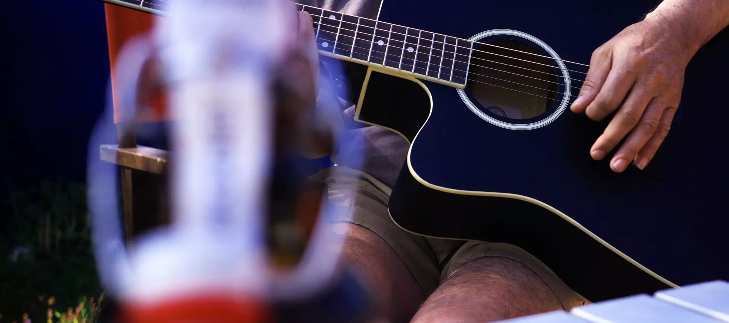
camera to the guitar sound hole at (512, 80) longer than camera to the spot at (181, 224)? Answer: Yes
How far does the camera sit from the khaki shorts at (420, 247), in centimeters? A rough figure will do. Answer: It's roughly 75 centimeters from the lens.
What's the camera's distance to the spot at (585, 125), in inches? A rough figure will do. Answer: Close to 27 inches.
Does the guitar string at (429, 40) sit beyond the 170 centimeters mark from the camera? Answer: No
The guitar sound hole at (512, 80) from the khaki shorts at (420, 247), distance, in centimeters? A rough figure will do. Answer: About 21 centimeters.
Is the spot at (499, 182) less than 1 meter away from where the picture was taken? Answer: Yes
